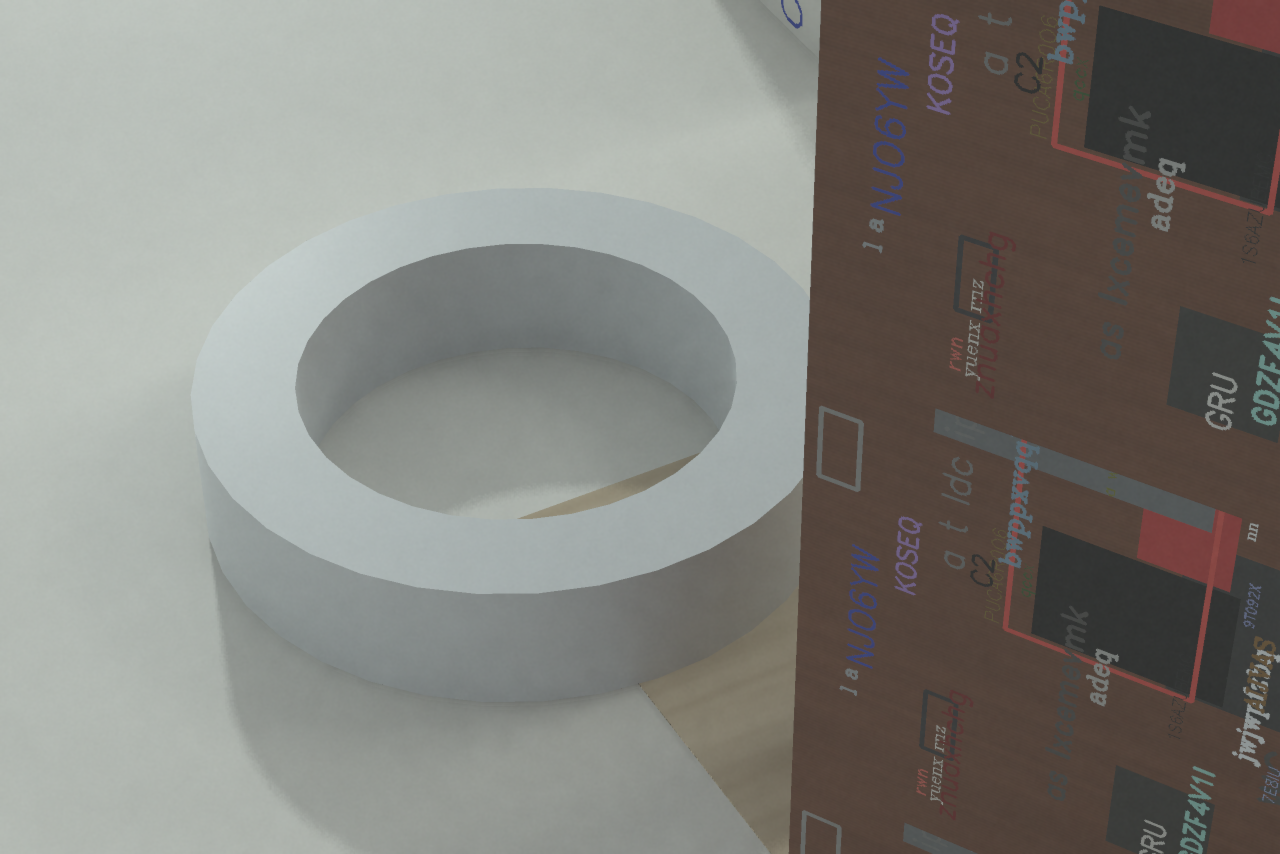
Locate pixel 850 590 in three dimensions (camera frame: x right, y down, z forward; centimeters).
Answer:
(2.9, 2.2, 40.0)

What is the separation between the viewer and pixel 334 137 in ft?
1.975

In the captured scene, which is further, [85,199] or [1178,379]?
[85,199]

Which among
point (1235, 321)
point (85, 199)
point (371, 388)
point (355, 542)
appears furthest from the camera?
point (85, 199)

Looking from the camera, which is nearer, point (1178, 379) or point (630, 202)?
point (1178, 379)

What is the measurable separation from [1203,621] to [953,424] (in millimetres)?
40

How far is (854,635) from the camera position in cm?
40.4

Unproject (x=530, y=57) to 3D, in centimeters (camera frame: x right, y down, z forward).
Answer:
(-2.3, -7.9, 62.5)

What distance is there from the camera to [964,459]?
1.228ft

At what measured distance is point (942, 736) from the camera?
0.407m

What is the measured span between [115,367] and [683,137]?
0.429 feet

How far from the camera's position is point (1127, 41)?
1.066 ft

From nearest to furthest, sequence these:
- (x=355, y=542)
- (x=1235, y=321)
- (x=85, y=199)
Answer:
1. (x=1235, y=321)
2. (x=355, y=542)
3. (x=85, y=199)

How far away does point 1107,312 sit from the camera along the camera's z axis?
34.8 centimetres

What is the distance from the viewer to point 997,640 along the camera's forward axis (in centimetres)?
39.0

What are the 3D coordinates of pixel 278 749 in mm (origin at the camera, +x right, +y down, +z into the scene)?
(-58, 52, 467)

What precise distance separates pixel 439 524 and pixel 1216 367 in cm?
16.4

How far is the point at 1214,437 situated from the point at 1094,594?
34 mm

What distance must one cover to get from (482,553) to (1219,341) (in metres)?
0.159

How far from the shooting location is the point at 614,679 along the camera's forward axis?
0.475 m

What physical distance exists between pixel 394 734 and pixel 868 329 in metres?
0.136

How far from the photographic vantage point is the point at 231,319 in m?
0.514
